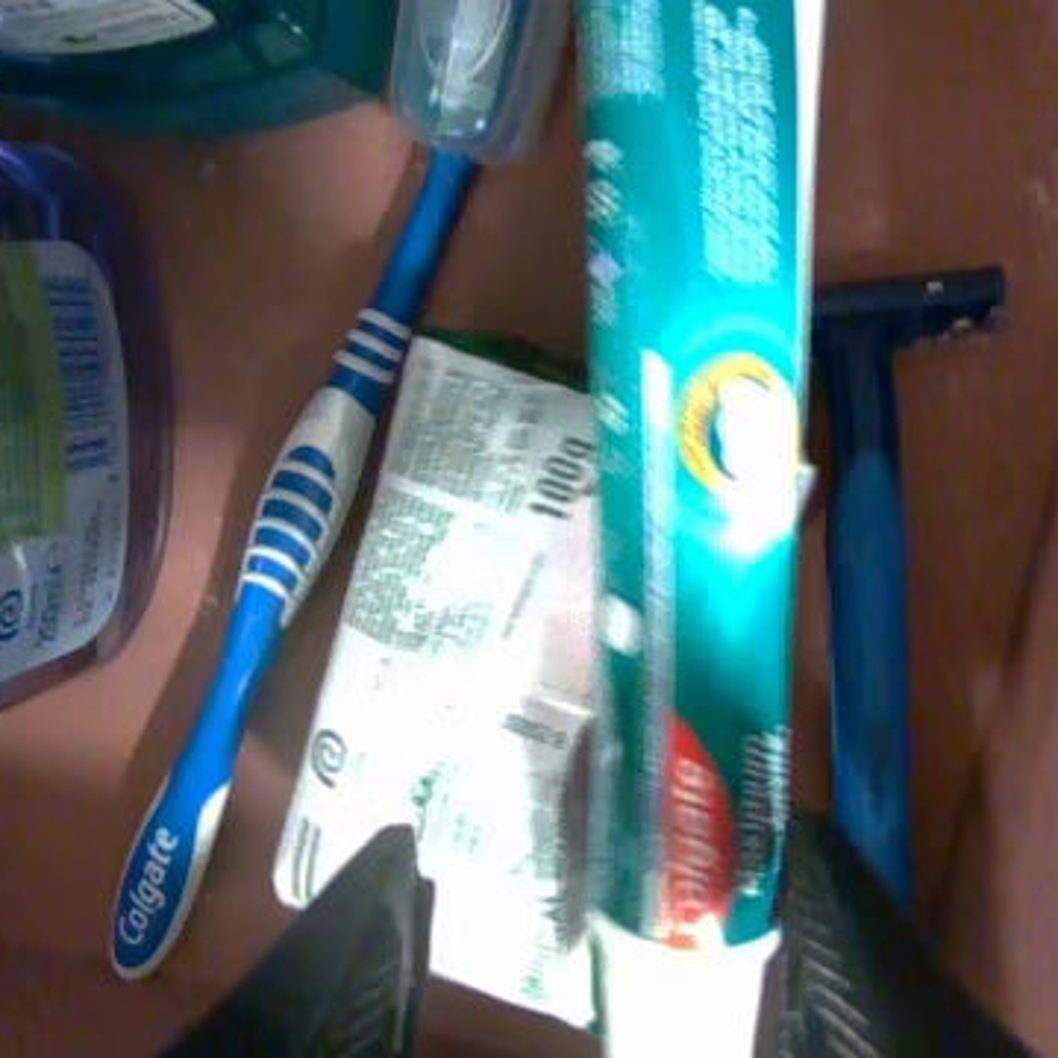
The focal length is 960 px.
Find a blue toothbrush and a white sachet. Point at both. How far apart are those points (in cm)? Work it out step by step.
Blue toothbrush: at (289, 559), depth ≈ 14.6 cm
White sachet: at (465, 677), depth ≈ 12.9 cm
Difference in the image plane ≈ 3.3 cm
Depth difference = 14.6 - 12.9 = 1.7 cm
Straight-line distance = √(difference in the image plane² + depth difference²) = √(3.3² + 1.7²) = 3.7 cm
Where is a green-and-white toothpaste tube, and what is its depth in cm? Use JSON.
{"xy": [692, 442], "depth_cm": 7.7}
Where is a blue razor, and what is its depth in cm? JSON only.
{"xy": [868, 592], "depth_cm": 13.2}
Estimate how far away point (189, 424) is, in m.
0.16
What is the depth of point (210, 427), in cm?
15.6
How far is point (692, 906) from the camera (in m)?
0.09
